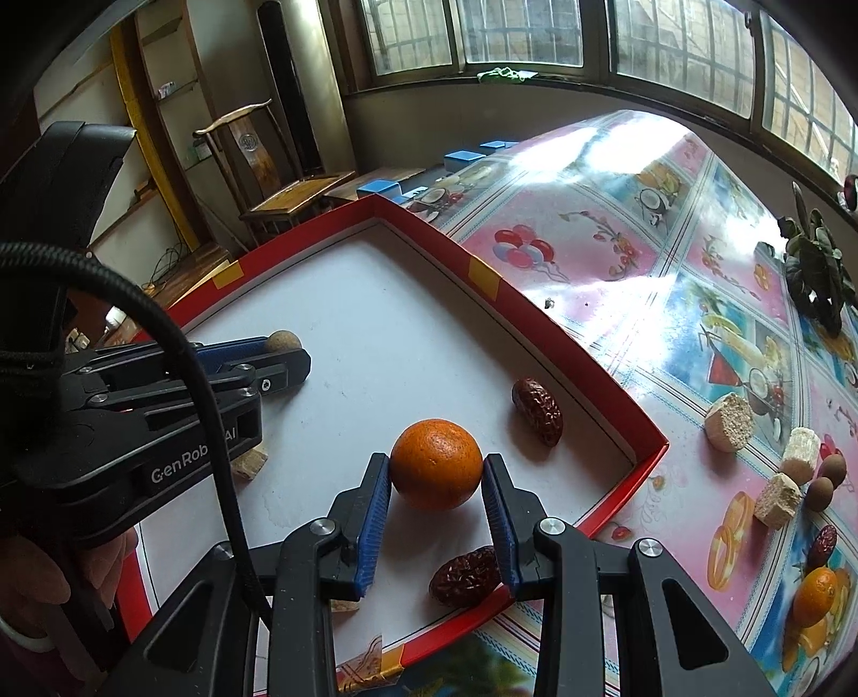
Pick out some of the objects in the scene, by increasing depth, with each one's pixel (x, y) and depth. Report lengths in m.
- dried red date: [465, 580], 0.099 m
- round brown nut: [537, 405], 0.134 m
- red and white tray: [399, 325], 0.185 m
- blue box: [389, 189], 0.288 m
- blue box: [454, 162], 0.306 m
- wooden chair: [282, 201], 1.180 m

